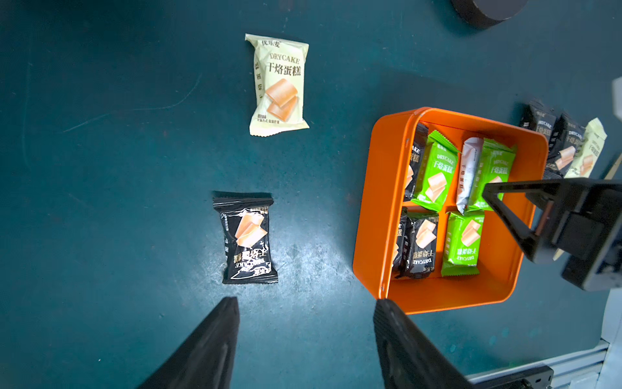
Looking from the camera, should the label 'the pale yellow packet near x=279, y=58 is on the right of the black packet near x=420, y=141' be rejected?
yes
With +z pointing forward from the camera, does the pale yellow packet near x=279, y=58 have the lesser z coordinate compared with the green cookie packet near x=461, y=253?
yes
If horizontal pixel positions are counted from the image's left edge, is the black packet near x=420, y=141's value smaller or larger than the gripper's?
larger
Would swinging the camera left bring the orange storage box near x=435, y=293 closer to the middle of the image?
no
After the pale yellow packet near x=279, y=58 and the green cookie packet near x=461, y=253 trade places, the pale yellow packet near x=279, y=58 ends up on which side of where it started in the image, left or right?
right
